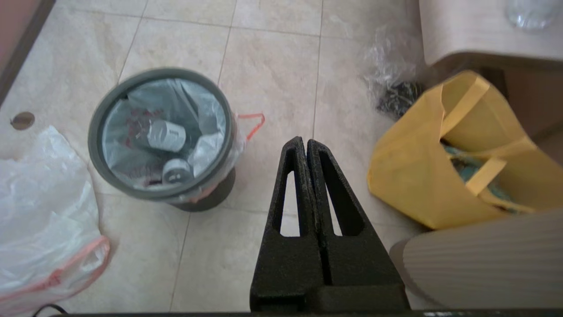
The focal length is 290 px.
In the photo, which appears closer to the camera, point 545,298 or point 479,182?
point 545,298

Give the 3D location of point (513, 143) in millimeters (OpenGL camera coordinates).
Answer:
(400, 26, -486)

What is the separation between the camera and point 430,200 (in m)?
0.60

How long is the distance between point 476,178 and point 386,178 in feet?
0.87

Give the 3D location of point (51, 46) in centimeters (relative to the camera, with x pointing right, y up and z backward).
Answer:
(-73.8, 36.0, -91.8)

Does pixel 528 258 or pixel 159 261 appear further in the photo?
pixel 159 261

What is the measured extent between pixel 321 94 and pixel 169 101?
456mm

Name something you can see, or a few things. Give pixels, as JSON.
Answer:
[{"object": "bin", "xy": [210, 200]}]

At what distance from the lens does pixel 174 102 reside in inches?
24.53

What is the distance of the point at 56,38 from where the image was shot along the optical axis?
3.030 ft

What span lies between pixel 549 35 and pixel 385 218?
50.3 cm

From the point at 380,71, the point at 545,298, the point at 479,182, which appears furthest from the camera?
the point at 380,71

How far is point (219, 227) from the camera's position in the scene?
750mm

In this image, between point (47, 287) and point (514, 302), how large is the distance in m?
0.88

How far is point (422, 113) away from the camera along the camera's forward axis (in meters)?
0.58

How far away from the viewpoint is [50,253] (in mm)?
611

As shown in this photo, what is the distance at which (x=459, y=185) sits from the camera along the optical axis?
18.49 inches

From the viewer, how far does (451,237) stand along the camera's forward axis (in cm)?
50.8
